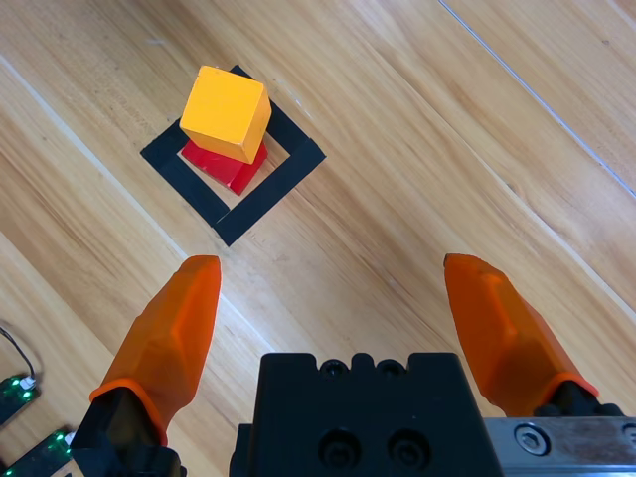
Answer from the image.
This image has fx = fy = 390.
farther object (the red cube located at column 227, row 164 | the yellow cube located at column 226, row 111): the red cube
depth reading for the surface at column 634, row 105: 31 cm
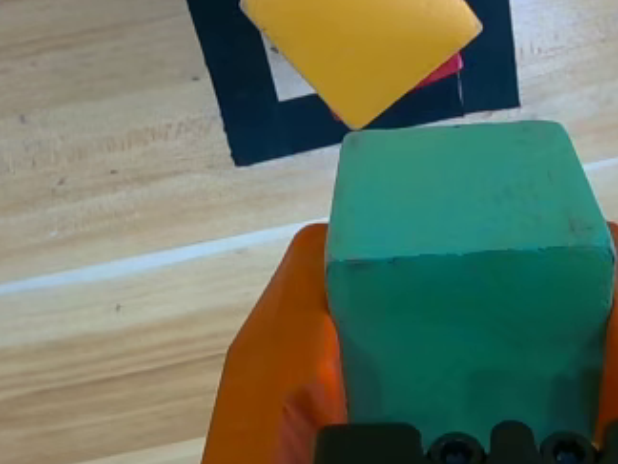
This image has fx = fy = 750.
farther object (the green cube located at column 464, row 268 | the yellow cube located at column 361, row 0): the yellow cube
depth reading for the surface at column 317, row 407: 11 cm
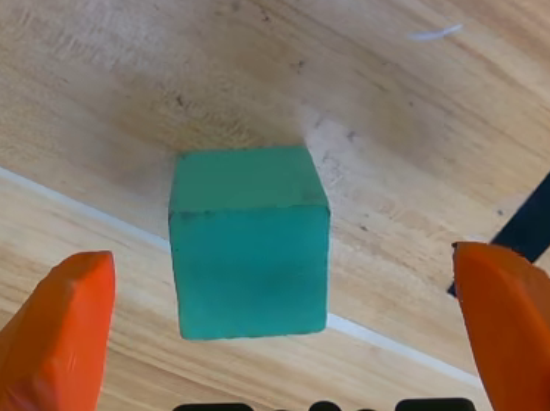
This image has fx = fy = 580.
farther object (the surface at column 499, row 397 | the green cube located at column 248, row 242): the green cube located at column 248, row 242
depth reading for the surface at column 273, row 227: 14 cm
